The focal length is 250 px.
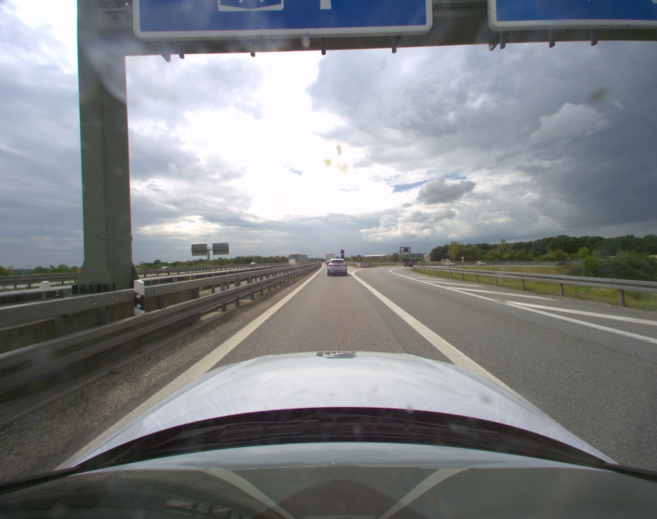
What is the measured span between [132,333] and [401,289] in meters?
10.3

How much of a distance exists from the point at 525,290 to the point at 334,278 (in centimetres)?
1219

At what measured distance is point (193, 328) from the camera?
5545mm

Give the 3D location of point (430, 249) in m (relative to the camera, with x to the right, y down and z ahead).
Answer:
(22.97, -1.97, 58.11)

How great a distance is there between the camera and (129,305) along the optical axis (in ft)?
13.9

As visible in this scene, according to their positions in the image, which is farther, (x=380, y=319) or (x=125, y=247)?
(x=380, y=319)

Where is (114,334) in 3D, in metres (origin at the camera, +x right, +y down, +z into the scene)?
(-3.06, 1.06, 3.44)

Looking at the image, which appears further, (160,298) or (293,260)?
(293,260)

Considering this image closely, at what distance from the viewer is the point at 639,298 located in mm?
9440

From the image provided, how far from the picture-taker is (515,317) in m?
6.15

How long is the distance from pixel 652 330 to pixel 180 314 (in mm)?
9374

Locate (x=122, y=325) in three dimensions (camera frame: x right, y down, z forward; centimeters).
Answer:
(-312, 98, 363)

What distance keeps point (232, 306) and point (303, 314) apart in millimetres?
3345

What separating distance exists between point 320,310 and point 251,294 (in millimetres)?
3766

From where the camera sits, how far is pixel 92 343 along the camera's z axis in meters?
3.15

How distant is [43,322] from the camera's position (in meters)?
2.97

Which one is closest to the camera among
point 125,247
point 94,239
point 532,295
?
point 94,239

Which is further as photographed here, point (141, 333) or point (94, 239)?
point (94, 239)

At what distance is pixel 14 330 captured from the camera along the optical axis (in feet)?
9.11

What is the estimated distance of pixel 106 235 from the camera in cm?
383

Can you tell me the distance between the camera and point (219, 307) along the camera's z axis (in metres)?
7.15

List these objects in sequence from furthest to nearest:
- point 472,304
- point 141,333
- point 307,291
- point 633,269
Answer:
point 633,269 > point 307,291 > point 472,304 > point 141,333

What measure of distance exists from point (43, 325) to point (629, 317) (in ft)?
35.9
